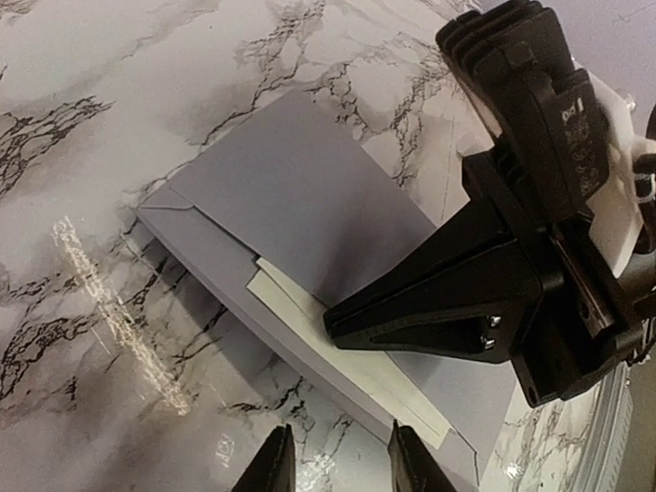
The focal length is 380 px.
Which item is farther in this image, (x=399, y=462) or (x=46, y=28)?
(x=46, y=28)

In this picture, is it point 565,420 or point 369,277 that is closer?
point 369,277

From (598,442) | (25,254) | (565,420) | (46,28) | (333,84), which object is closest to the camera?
(25,254)

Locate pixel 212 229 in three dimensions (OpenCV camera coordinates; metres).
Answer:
(-0.046, -0.006, 0.144)

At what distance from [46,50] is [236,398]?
17.5 centimetres

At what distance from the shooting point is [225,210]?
15.0 centimetres

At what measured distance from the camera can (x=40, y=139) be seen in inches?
4.59

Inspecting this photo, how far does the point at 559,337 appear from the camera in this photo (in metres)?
0.114

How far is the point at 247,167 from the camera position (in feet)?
0.533

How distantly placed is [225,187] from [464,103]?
0.759 feet

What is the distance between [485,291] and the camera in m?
0.117

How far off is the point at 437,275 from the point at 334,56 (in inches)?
6.49

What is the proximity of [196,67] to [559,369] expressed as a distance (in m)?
0.208

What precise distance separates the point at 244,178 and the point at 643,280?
0.568 ft

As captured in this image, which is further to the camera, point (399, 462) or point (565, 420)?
point (565, 420)

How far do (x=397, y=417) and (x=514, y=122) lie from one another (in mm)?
140

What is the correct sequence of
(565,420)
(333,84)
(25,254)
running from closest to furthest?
(25,254) → (333,84) → (565,420)

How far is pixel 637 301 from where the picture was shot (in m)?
0.119

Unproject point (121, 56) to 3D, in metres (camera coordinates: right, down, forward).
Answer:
(-0.098, -0.089, 0.145)

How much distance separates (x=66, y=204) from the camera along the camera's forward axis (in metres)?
0.117

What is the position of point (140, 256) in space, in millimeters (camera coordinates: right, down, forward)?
(-69, 4, 127)

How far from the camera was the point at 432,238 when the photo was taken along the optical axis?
137 mm

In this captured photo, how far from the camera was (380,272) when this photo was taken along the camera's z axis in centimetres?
18.2
